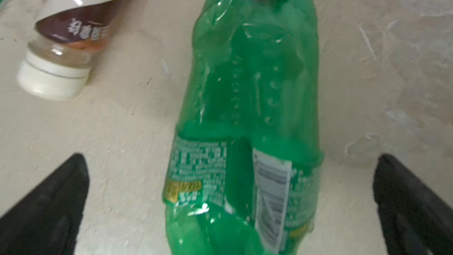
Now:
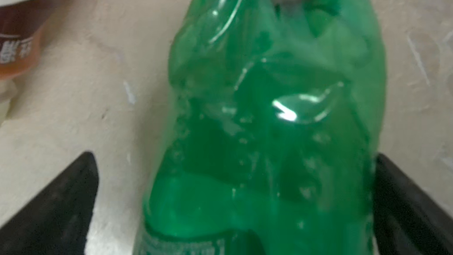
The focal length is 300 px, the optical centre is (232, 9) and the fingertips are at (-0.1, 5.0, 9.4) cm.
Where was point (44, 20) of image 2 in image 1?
[114, 16]
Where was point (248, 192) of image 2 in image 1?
[239, 111]
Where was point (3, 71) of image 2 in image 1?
[92, 46]
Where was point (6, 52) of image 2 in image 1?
[95, 34]
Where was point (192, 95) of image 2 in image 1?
[204, 52]
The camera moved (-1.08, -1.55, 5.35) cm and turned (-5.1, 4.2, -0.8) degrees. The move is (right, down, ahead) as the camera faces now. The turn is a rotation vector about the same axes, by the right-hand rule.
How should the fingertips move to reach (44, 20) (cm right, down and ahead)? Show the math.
In image 1: (114, 16)
Lens distortion: small
Without the rotation = (114, 16) rotated by (5.1, -4.2, 0.8) degrees = (88, -13)
Parallax in x = 88 - 44 = 44 px
Pixels from centre = 88 - 232 = -144 px
Depth = (focal length * move right - pixels from centre * move ahead) / parallax = (300 * (-1.08) - (-144) * 5.35) / 44 = (-324 - (-770.4)) / 44 = 446.4 / 44 = 10.1 cm
Right of the camera = (x - centre x) * depth / focal length = (44 - 232) * 10.1 / 300 = -6.3 cm
Down from the camera = (y - centre y) * depth / focal length = (20 - 9) * 10.1 / 300 = 0.4 cm
From the fingertips = (right, down, depth) - fingertips = (-6.3, 0.4, 10.1) - (-0.1, 5.0, 9.4) = (-6.2, -4.6, 0.7) cm
Between the fingers? no
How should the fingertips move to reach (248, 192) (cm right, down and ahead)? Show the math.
In image 1: (239, 111)
Lens distortion: small
Without the rotation = (239, 111) rotated by (5.1, -4.2, 0.8) degrees = (216, 82)
Parallax in y = 82 - 192 = -110 px
Pixels from centre = 82 - 9 = 73 px
Depth = (focal length * move down - pixels from centre * move ahead) / parallax = (300 * (-1.55) - 73 * 5.35) / (-110) = (-465 - 390.55) / (-110) = -855.55 / (-110) = 7.8 cm
Right of the camera: about 0.4 cm
Down from the camera: about 4.5 cm
From the fingertips = (right, down, depth) - fingertips = (0.4, 4.5, 7.8) - (-0.1, 5.0, 9.4) = (0.5, -0.5, -1.6) cm
Between the fingers? maybe
